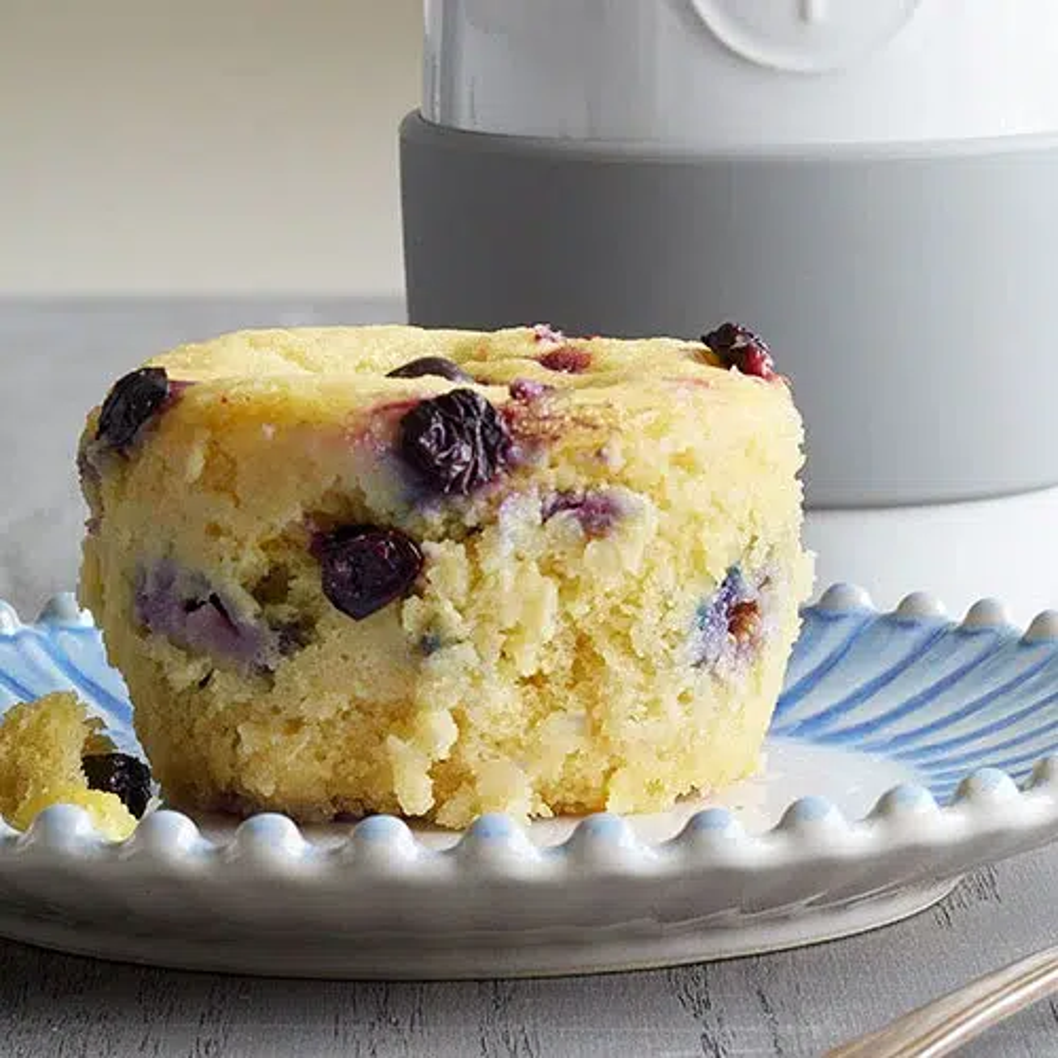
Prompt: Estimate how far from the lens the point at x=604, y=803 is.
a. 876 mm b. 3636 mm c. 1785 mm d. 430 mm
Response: d

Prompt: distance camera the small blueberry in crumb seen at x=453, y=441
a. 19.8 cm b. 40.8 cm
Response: b

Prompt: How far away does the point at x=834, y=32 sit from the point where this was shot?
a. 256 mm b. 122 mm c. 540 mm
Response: c

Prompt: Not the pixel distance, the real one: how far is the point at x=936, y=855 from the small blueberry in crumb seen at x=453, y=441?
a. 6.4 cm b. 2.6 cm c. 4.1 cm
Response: a

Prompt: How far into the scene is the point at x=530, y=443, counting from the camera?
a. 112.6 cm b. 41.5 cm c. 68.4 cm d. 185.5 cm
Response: b

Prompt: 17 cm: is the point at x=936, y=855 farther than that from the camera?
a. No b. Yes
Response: b

